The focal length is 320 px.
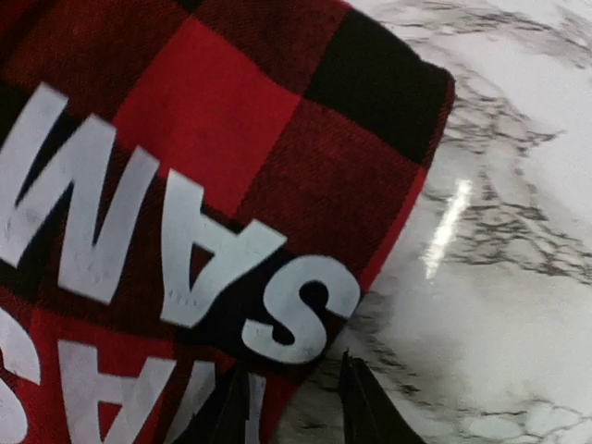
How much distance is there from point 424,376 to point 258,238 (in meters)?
0.069

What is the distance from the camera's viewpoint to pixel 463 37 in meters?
0.100

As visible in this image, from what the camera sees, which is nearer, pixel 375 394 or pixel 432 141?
pixel 375 394

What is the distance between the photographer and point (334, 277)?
0.091 m

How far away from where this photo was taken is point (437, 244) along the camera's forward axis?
94 mm

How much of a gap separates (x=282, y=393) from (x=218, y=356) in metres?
0.031

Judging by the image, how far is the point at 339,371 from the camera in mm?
98

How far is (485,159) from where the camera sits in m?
0.093

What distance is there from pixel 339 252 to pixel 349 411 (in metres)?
0.049

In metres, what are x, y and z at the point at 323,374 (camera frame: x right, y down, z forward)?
(0.012, 0.053, 0.100)

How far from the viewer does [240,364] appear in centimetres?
9.2

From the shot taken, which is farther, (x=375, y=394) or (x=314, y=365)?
(x=314, y=365)

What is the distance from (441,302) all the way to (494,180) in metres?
0.044

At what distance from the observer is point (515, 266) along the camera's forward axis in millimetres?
84

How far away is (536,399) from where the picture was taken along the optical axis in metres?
0.072

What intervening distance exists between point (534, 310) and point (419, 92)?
0.262 feet

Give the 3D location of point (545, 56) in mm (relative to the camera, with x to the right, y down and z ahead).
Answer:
(104, -66, 87)

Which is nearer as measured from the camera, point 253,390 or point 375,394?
point 375,394

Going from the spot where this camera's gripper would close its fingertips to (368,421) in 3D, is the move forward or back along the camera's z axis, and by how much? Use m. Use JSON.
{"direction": "back", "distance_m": 0.026}

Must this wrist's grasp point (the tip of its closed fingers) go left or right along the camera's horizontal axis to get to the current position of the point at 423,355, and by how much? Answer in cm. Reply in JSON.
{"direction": "right", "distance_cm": 4.2}

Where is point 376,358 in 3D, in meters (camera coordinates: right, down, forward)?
(0.029, 0.045, 0.095)

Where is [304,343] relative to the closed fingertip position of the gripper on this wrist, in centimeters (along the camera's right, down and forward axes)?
(0.4, -1.3, 0.0)

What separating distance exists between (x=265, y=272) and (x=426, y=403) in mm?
69

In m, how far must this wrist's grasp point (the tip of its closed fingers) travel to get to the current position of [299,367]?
0.006

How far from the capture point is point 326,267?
9.0cm
